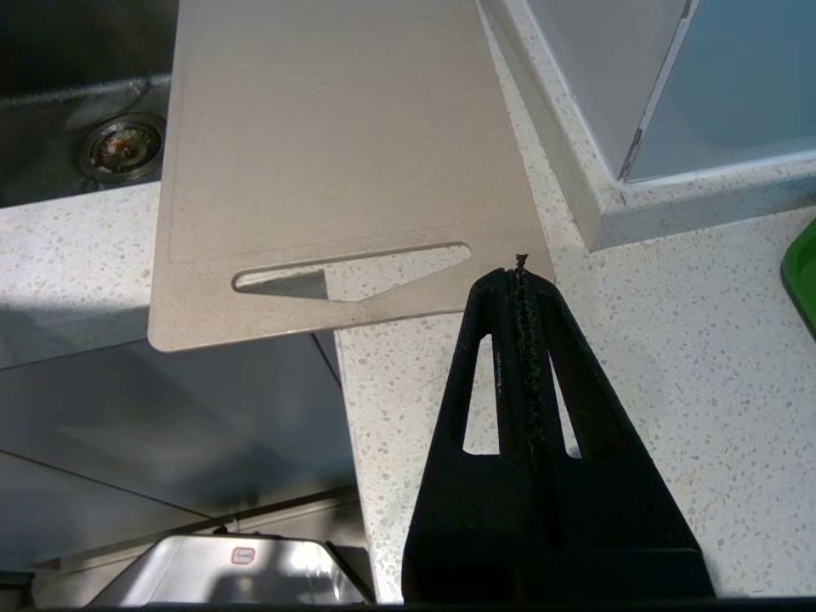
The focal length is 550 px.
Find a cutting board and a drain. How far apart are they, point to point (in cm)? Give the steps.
Cutting board: pixel (343, 160), depth ≈ 36.4 cm
Drain: pixel (121, 145), depth ≈ 66.2 cm
Offset across the image ≈ 34.9 cm
Depth offset = 66.2 - 36.4 = 29.8 cm
Distance = √(offset across the image² + depth offset²) = √(34.9² + 29.8²) = 45.9 cm
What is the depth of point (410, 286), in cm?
31.3
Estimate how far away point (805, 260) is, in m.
0.32
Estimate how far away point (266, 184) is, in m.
0.36
